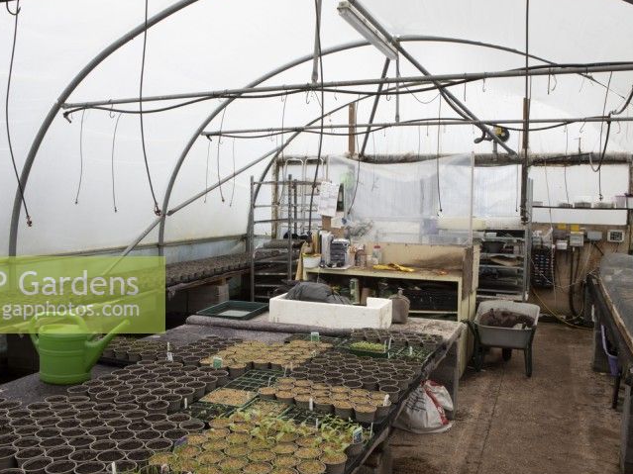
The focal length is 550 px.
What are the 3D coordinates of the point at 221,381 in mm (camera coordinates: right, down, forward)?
(-453, 690, 2609)

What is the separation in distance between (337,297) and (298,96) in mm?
5593

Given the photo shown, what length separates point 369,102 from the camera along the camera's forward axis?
911 centimetres

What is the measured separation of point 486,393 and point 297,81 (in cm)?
506

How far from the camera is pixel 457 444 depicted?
3939mm

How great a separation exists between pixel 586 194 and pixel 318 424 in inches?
323

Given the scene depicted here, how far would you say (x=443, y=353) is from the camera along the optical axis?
3453 mm

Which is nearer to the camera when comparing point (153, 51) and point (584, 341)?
point (153, 51)

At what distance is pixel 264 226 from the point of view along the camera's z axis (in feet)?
35.3

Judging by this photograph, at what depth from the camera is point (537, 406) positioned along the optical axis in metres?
4.76

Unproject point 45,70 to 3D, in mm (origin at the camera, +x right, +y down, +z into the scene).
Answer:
(-2571, -1576, 5225)

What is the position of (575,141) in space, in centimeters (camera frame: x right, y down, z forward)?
(416, -154, 873)

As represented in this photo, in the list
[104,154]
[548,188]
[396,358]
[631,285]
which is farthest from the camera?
[548,188]

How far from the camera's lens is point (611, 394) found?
5.13 meters

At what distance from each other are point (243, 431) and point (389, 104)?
7.85 meters

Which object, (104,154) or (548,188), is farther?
(548,188)

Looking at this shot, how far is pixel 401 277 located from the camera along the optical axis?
526 centimetres

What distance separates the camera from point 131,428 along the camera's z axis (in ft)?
6.69

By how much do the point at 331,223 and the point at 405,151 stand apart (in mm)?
4192

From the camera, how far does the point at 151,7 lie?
16.5ft

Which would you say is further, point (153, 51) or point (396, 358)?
point (153, 51)

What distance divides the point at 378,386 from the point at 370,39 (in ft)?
10.0

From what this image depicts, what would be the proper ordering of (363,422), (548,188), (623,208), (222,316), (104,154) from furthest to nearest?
(548,188)
(623,208)
(104,154)
(222,316)
(363,422)
